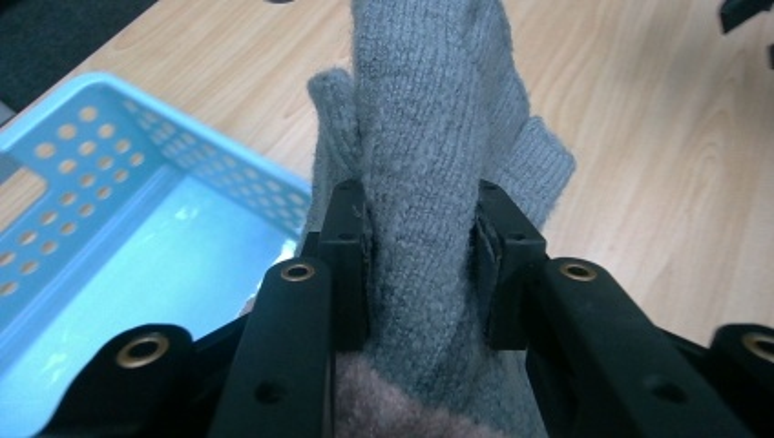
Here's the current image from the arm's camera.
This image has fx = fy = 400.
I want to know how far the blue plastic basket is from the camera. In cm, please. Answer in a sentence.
The distance between the camera and the blue plastic basket comes out to 28.0 cm.

